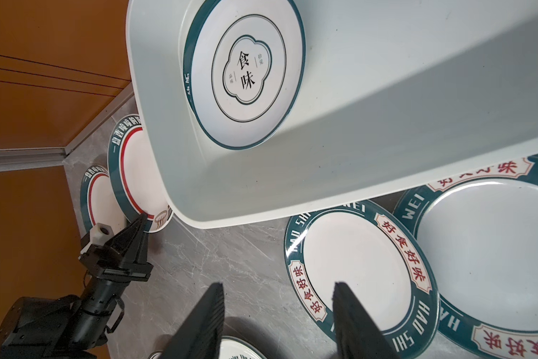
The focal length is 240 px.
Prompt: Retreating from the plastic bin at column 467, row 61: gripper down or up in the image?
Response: Down.

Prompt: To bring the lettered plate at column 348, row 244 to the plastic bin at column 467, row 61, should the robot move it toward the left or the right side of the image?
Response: Right.

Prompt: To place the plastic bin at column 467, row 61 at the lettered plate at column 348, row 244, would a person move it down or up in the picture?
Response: Down.

